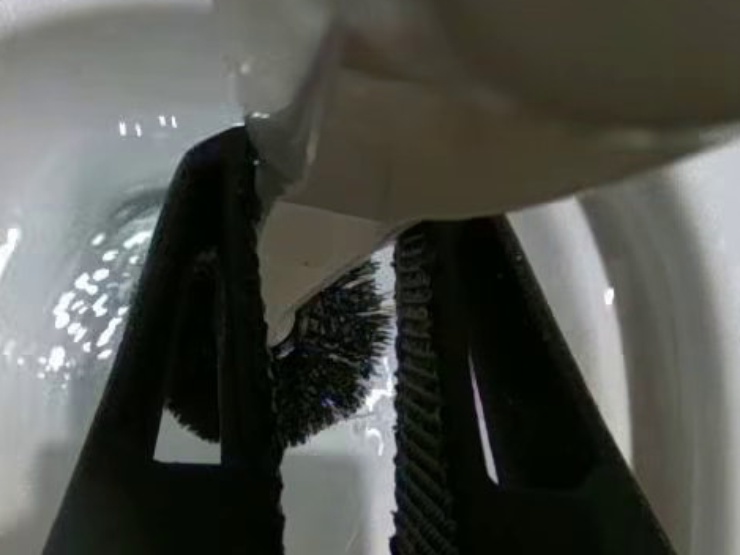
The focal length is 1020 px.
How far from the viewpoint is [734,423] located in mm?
284

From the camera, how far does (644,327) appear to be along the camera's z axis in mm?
328

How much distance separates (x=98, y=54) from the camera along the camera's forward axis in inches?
13.01

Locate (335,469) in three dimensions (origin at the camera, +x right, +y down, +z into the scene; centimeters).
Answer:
(-1.5, 7.3, 39.5)

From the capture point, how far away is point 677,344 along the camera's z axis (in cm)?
30.9

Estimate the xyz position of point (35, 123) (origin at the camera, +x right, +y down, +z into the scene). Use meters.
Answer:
(-0.119, -0.055, 0.346)

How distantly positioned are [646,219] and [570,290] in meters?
0.047

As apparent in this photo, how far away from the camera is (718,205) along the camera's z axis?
281 millimetres

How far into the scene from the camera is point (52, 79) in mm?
332

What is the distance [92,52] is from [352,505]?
19.5 centimetres

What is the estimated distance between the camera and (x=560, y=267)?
349mm

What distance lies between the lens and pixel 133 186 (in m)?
0.402

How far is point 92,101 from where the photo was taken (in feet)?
1.155

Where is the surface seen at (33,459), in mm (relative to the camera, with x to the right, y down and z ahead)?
(-132, 71, 385)
